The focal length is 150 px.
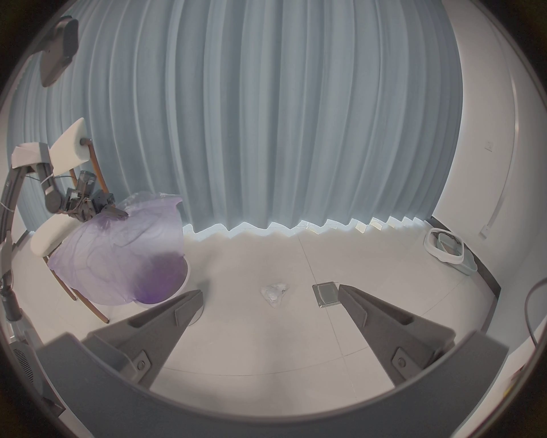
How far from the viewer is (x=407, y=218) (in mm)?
1038

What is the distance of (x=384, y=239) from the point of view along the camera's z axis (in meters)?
0.866

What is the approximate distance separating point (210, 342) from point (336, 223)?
0.986 m

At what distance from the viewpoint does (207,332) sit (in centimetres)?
42.8

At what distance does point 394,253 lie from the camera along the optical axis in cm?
75.3

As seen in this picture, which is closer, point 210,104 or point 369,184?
point 210,104

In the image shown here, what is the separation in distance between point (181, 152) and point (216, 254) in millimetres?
537

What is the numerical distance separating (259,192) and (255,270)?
0.398 m

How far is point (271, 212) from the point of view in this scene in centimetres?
87.7

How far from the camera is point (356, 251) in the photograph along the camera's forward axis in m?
0.783

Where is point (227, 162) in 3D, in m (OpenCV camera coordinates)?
(-0.220, -0.276, 0.671)

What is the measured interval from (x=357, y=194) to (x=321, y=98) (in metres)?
0.550

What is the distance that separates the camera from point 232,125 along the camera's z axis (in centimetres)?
59.5

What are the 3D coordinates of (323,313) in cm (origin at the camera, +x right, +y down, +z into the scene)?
(20.0, 36.7, 50.1)

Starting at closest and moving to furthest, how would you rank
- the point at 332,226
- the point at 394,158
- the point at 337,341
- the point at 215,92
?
the point at 337,341 → the point at 215,92 → the point at 394,158 → the point at 332,226

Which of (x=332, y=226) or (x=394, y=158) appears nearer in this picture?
(x=394, y=158)

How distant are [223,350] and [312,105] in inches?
40.91

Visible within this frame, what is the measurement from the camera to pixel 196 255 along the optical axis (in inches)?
28.84

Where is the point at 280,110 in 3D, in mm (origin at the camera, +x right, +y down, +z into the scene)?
(36, -497, 586)

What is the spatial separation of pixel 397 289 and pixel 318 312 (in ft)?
1.430

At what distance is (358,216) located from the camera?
0.919 m

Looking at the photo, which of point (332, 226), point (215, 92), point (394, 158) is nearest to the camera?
point (215, 92)
